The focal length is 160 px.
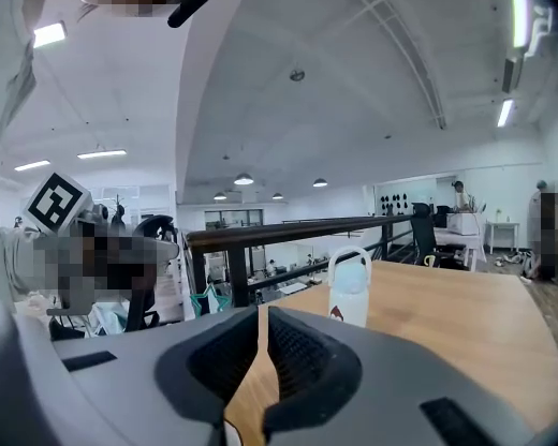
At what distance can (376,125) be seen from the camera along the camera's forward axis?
384.1 centimetres

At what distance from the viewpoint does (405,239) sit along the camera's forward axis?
15.822ft

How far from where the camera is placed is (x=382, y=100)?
2807mm

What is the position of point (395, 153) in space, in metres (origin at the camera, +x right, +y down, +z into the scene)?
(3.931, -2.314, 4.652)

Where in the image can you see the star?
[209,295]

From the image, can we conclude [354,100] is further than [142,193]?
No

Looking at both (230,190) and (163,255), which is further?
(230,190)

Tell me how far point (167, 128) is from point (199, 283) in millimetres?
4369

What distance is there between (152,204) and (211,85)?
3.733 meters

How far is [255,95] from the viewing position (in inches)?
106.26

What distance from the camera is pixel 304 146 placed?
16.721 feet

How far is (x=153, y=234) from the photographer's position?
1.642 feet

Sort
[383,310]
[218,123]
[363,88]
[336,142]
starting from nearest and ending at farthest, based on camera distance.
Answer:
1. [383,310]
2. [363,88]
3. [218,123]
4. [336,142]

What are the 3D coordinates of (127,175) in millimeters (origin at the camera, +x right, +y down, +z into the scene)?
(-4182, -1377, 3312)

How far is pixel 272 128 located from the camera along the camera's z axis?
3932 millimetres

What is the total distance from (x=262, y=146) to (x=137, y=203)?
4.201m

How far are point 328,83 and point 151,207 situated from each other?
5484 millimetres

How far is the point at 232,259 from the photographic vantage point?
58.0 cm
